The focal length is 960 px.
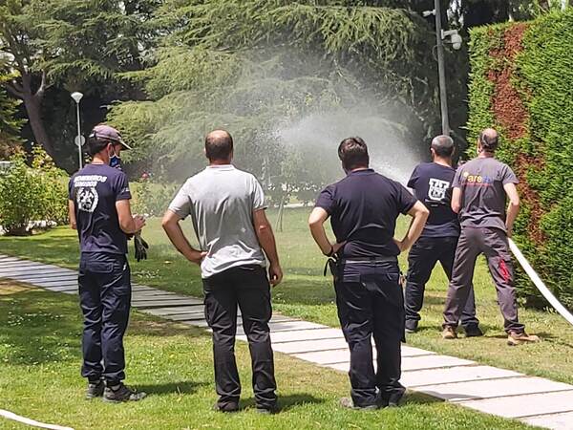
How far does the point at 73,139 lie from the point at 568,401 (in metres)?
45.3

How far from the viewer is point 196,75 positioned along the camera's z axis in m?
33.3

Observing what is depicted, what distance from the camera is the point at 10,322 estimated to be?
9828mm

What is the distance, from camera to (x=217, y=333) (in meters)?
5.81

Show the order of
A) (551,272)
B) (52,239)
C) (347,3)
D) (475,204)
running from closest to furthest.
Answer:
(475,204), (551,272), (52,239), (347,3)

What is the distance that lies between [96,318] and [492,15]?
2852 centimetres

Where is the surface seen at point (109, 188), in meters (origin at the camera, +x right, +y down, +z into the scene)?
(-1.11, -0.17, 6.02)

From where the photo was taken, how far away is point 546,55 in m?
9.66

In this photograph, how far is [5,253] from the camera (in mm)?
18266

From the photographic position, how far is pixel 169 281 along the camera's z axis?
43.4 ft

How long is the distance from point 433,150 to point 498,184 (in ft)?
2.50

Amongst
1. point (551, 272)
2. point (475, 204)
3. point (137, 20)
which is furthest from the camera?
point (137, 20)

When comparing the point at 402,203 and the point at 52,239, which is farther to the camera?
the point at 52,239

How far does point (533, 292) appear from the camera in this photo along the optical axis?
10.1 metres

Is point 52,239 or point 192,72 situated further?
point 192,72

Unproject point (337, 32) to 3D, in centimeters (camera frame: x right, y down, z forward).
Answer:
(161, -575, 3023)

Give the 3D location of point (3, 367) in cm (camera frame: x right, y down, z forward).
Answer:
(-221, 119, 746)

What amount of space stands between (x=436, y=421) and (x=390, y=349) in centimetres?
60

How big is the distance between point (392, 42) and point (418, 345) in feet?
76.8

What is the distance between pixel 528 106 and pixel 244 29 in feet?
78.8

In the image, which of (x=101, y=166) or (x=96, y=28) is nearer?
(x=101, y=166)

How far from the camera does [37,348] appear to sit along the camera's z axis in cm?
830

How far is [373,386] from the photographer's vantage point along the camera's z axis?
19.2 ft
